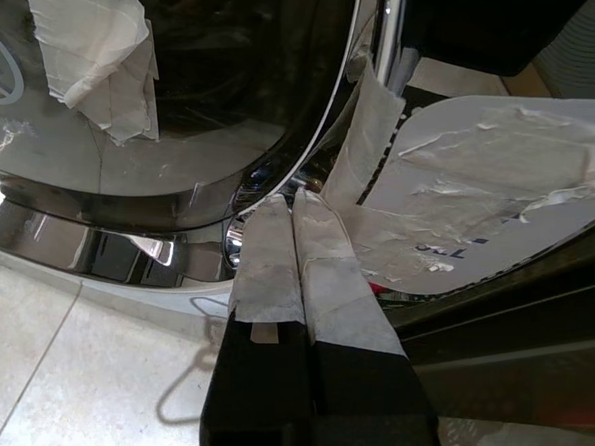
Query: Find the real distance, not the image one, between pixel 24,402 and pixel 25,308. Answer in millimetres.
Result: 134 mm
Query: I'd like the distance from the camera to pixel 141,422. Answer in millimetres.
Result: 593 mm
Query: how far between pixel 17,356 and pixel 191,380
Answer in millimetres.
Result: 254 mm
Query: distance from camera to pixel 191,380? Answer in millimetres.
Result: 630 mm
